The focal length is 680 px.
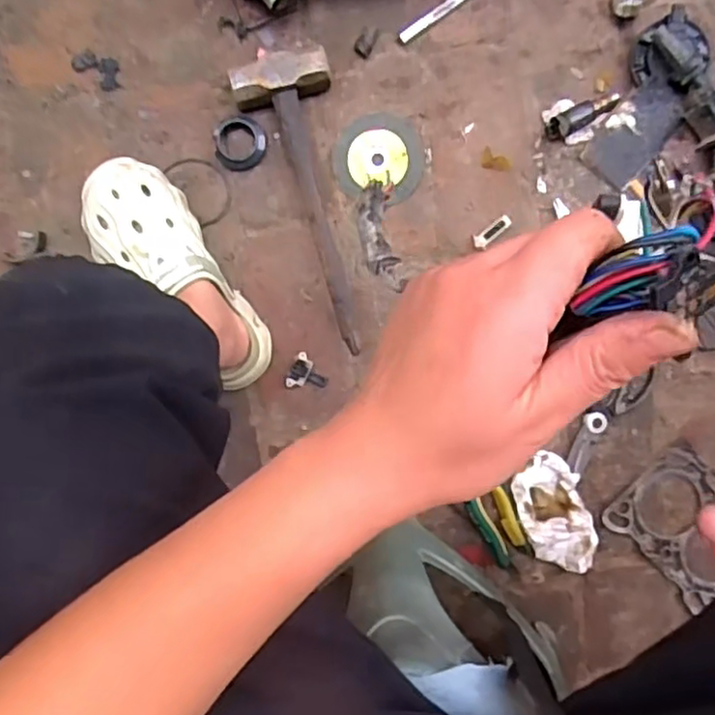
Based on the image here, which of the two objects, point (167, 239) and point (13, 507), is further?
point (167, 239)

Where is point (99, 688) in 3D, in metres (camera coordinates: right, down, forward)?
(-0.094, 0.120, 0.245)

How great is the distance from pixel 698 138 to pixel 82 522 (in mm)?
727

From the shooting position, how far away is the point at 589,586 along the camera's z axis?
2.683 ft

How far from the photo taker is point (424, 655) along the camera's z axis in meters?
0.51

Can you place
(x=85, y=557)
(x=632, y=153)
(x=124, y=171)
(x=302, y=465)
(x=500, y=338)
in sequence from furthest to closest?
(x=632, y=153)
(x=124, y=171)
(x=85, y=557)
(x=302, y=465)
(x=500, y=338)

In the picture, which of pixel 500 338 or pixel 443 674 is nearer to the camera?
pixel 500 338

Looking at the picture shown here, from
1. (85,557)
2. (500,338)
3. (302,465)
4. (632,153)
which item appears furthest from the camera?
(632,153)

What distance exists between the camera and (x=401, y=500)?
9.55 inches

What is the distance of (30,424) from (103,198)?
0.43 metres

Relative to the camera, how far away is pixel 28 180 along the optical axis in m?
0.75

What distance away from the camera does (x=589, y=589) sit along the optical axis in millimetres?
817

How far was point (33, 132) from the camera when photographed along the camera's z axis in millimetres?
746

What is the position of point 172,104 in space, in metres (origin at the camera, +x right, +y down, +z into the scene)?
(-0.205, -0.281, 0.750)

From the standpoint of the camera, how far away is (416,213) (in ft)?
2.52

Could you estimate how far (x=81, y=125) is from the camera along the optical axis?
749mm

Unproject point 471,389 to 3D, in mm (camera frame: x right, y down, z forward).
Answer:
(37, 10, 219)

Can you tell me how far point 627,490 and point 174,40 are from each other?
28.52 inches

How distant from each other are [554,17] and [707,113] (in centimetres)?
19.7

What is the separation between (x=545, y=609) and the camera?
0.82 metres

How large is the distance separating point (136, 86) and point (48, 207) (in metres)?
0.17

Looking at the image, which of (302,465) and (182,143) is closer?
(302,465)

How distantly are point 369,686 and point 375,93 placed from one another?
603 mm
